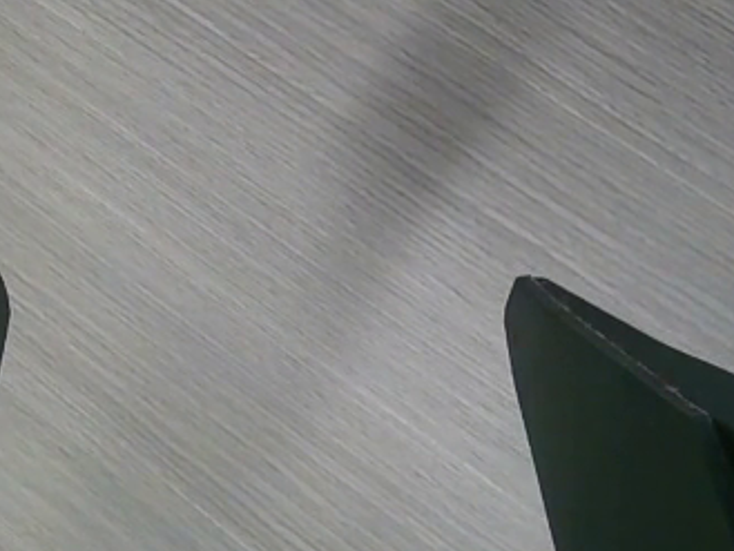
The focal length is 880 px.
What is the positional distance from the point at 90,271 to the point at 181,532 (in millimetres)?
116

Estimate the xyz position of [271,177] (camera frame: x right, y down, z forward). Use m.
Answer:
(-0.037, -0.037, 0.328)

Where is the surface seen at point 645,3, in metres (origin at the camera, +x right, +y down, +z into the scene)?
(0.092, -0.091, 0.293)

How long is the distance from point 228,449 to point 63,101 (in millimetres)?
155

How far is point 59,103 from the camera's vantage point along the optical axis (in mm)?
335

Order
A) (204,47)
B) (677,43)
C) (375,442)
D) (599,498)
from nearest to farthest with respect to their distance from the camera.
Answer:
(599,498) < (677,43) < (204,47) < (375,442)

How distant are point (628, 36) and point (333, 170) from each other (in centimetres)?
11.1

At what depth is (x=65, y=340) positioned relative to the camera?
1.178 ft

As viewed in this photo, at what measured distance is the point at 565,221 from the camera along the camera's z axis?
0.315 m

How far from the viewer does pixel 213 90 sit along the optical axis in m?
0.324

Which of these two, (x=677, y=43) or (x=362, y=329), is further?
(x=362, y=329)

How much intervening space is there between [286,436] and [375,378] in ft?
0.146

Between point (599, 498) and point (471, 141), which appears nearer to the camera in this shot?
point (599, 498)

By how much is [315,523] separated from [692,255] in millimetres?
175

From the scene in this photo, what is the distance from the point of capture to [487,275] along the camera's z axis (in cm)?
32.4

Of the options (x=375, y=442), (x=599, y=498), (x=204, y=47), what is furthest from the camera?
(x=375, y=442)

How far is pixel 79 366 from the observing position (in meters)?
0.361

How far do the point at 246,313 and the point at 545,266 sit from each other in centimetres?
11.4

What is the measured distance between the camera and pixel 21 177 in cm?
34.5

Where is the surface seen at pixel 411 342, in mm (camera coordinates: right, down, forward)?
(16, 24, 335)

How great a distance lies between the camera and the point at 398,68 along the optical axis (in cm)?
31.1

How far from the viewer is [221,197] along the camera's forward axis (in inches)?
13.12
